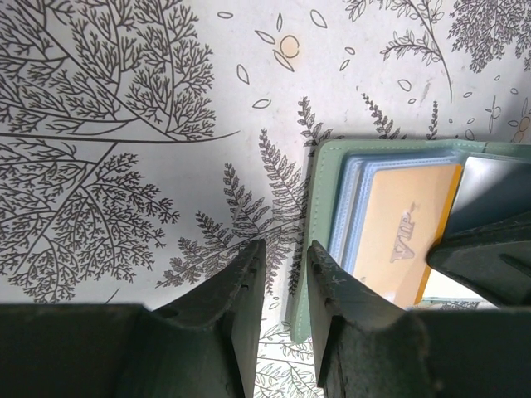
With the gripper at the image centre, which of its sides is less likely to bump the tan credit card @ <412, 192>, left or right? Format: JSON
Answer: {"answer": "left"}
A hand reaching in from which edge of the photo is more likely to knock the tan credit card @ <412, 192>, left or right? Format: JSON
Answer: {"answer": "right"}
